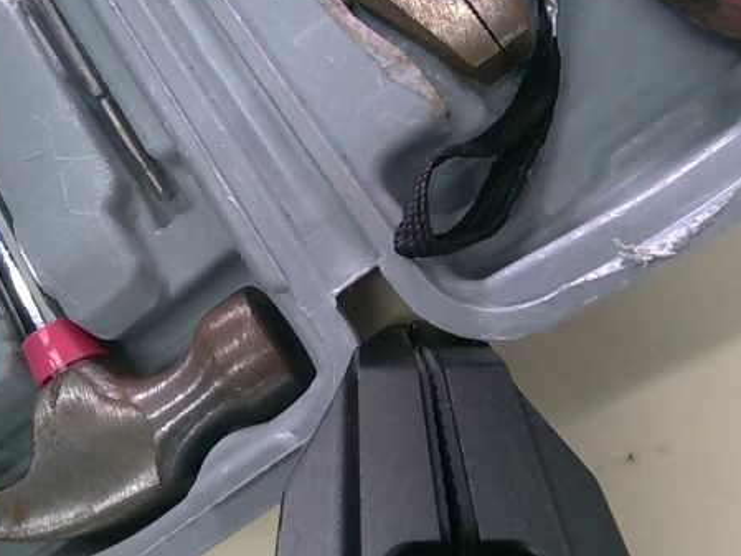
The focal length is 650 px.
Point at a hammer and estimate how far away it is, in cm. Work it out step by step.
Location: (131, 438)
Endpoints: (53, 376), (152, 508)
Span in the image = √((152 - 53)² + (508 - 376)²) = 165 px
True span ≈ 2.7 cm
Distance = focal length × true span / span in the image = 650 × 2.7 / 165 = 10.6 cm
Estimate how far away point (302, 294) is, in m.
0.093
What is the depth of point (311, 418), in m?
0.090
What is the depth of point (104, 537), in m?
0.104
